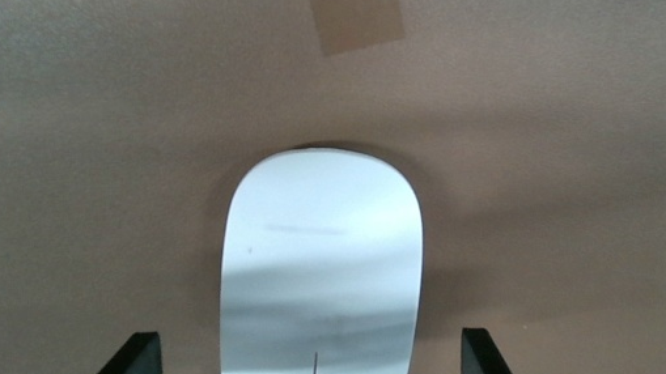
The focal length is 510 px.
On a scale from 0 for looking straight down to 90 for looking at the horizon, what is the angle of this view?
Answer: Approximately 22°.
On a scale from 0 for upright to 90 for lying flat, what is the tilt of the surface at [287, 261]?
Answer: Approximately 83°.
